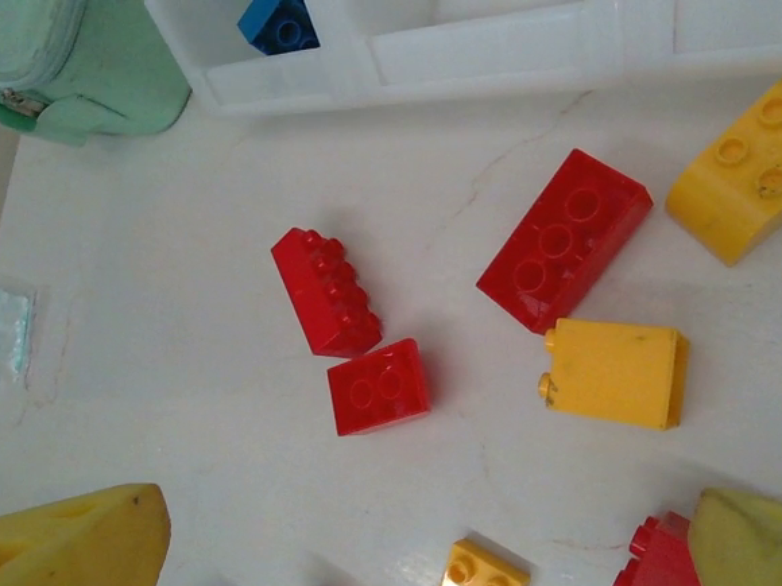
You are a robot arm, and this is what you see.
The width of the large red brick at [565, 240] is 4 centimetres.
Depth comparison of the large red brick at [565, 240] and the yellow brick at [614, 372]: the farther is the large red brick.
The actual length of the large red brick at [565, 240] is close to 6 centimetres.
